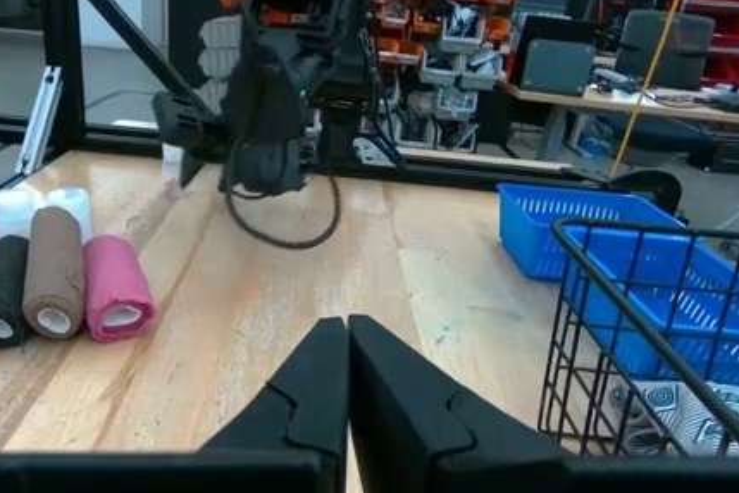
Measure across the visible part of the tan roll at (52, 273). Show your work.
Real span ≈ 3.6 cm
Edge pixels: (26, 273), (83, 273)
Apparent span = 83 - 26 = 57 px
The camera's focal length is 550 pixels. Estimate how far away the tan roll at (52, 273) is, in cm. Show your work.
Distance = focal length × real span / apparent span = 550 × 3.6 / 57 = 34.7 cm
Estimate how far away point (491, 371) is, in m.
0.38
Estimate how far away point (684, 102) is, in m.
2.20
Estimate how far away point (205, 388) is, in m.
0.34
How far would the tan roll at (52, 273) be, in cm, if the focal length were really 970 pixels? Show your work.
Distance = focal length × real span / apparent span = 970 × 3.6 / 57 = 61.3 cm
